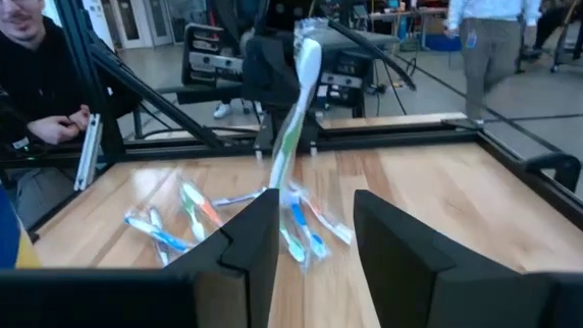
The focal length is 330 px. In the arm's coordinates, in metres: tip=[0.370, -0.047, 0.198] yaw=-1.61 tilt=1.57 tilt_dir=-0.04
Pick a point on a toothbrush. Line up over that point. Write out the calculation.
Toothbrush: pixel (155, 217)
Spot straight below the gripper: below the image
Gap right in the image ≈ -0.216 m
Gap up in the image ≈ 0.314 m
Image right, in the arm's axes = (cos(yaw), sin(yaw)) = (cos(-1.61), sin(-1.61)) = (-0.039, -0.999)
Image up, in the arm's axes = (-sin(yaw), cos(yaw)) = (0.999, -0.039)
Move = gap right * image right + gap up * image up = -0.216 * (-0.039, -0.999) + 0.314 * (0.999, -0.039) = (0.322, 0.204) m
Target = tip + move = (0.370, -0.047) + (0.322, 0.204) = (0.692, 0.157) m
Distance to move = sqrt(0.322^2 + 0.204^2) = 0.381 m
Lined up before the move (within 0.02 m)? 0.381 >= 0.02, so no
